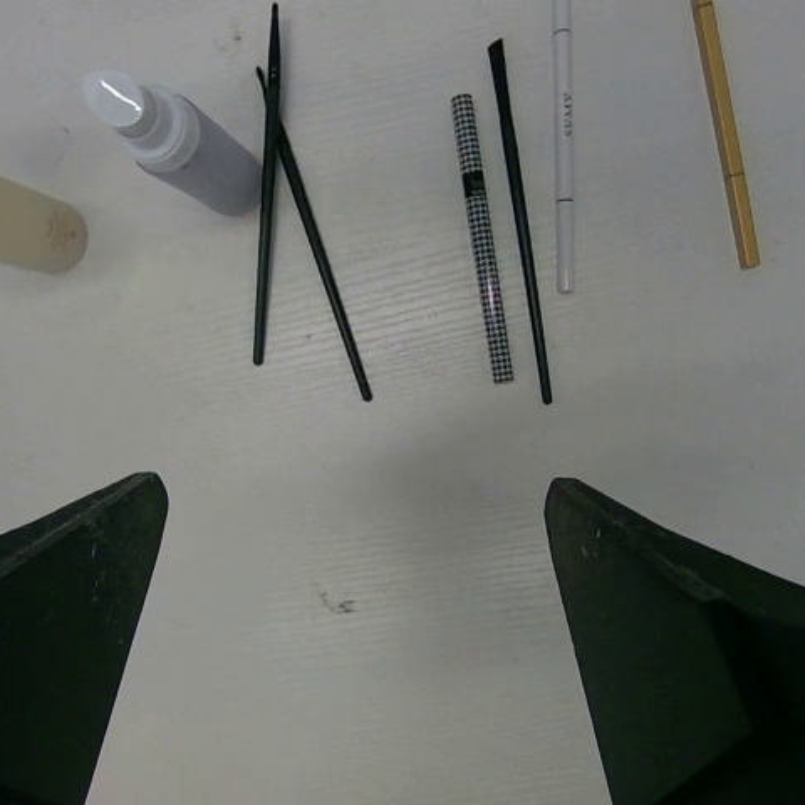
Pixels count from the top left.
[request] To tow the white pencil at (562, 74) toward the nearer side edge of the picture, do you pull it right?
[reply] yes
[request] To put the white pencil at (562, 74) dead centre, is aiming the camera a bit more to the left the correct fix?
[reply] no
